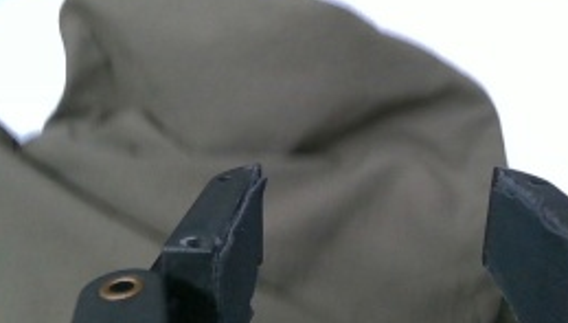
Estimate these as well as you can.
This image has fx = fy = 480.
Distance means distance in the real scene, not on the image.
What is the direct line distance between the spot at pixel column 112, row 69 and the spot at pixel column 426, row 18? 19.7 cm.
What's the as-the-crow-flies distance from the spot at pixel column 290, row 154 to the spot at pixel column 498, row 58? 14.4 cm.
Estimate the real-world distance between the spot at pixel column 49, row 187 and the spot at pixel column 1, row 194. 2.5 cm.
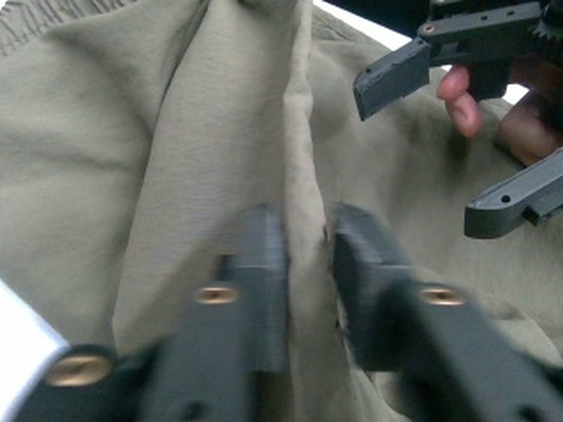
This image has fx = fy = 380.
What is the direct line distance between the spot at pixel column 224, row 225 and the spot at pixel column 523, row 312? 16.3 cm.
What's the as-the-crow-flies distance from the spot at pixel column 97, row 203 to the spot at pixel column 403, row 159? 17.3 cm.
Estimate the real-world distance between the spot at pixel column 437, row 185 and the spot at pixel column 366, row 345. 17.3 cm.
